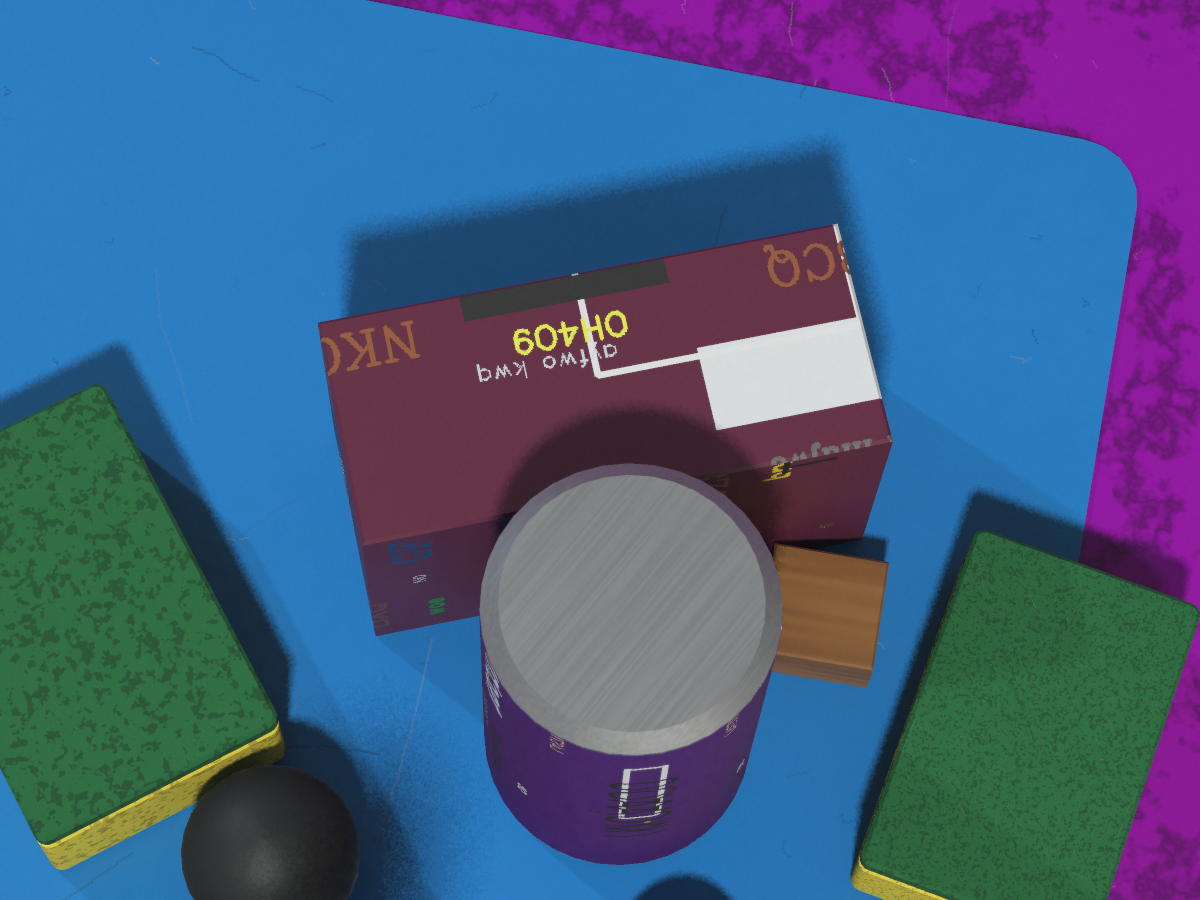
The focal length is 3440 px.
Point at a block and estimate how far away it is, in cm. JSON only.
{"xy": [829, 614], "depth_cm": 85.2}
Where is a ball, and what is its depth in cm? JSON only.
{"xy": [270, 839], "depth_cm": 80.5}
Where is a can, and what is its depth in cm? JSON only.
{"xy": [625, 660], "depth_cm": 73.9}
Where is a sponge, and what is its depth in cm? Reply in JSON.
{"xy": [1027, 732], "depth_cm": 83.0}
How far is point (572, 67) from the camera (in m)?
0.918
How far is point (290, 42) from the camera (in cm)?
91.9
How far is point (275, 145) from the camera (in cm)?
90.9
